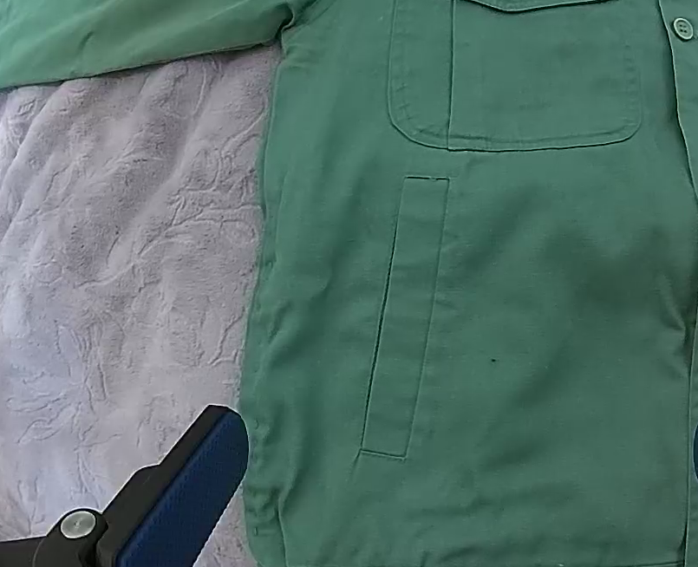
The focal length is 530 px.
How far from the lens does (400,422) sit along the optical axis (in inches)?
9.53

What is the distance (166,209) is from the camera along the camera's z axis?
30.7 cm

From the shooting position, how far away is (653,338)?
0.720 feet

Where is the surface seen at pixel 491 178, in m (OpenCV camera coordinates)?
(0.067, -0.051, 0.247)

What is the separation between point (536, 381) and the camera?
0.230m

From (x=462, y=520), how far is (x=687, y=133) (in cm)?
22.4

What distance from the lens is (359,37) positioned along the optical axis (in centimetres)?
28.0

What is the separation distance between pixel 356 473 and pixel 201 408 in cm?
9.6

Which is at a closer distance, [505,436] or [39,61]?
[505,436]

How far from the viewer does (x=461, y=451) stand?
23.2cm

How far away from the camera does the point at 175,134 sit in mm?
315

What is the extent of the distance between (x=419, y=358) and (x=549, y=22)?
0.200m

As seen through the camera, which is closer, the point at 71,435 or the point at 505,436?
the point at 505,436

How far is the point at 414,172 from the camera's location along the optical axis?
258 mm

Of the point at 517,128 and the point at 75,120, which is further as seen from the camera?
the point at 75,120

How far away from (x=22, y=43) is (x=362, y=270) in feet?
1.211

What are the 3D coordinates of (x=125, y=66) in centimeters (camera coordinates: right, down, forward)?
(-16.1, -14.3, 32.6)

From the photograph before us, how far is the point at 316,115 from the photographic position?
0.274 meters

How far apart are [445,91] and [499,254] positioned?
0.093 meters

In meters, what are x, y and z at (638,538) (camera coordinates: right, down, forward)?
(0.126, 0.121, 0.200)

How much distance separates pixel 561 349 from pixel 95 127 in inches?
12.92
